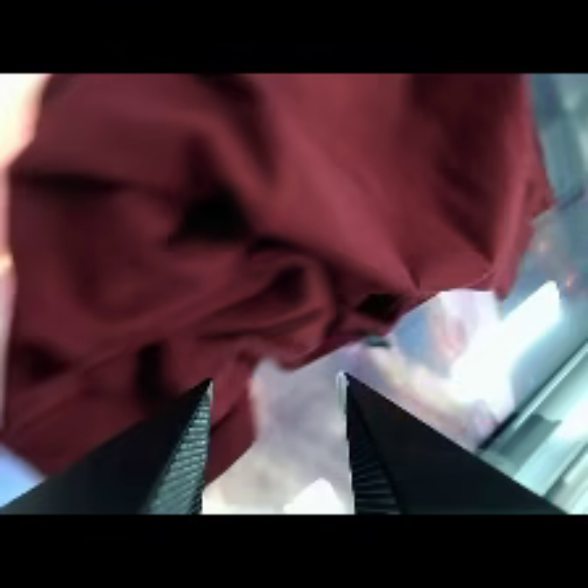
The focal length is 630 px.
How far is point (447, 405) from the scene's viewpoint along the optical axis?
1.595 ft

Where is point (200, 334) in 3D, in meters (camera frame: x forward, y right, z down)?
(0.318, -0.037, 0.015)

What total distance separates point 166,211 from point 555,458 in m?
0.46

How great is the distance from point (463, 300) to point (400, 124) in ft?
0.51

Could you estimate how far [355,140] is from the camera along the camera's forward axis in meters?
0.37

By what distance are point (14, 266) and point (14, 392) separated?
56mm

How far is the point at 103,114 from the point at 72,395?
0.13 metres

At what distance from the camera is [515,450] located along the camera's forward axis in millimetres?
546

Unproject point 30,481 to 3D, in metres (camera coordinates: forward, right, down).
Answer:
(0.290, -0.112, 0.082)

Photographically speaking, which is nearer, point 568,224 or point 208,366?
point 208,366

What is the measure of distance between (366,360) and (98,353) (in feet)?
0.65

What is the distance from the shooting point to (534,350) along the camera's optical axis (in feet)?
1.81

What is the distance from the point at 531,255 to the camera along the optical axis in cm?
53.7

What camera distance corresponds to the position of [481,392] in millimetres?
511

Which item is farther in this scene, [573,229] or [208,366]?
[573,229]

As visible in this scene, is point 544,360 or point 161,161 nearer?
point 161,161

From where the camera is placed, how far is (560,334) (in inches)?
22.68

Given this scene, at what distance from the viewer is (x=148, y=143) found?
0.29m

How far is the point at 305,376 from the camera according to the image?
15.47 inches

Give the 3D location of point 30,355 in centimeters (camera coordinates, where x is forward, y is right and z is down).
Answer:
(28.1, -10.9, 2.3)

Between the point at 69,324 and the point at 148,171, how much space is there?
0.260 feet
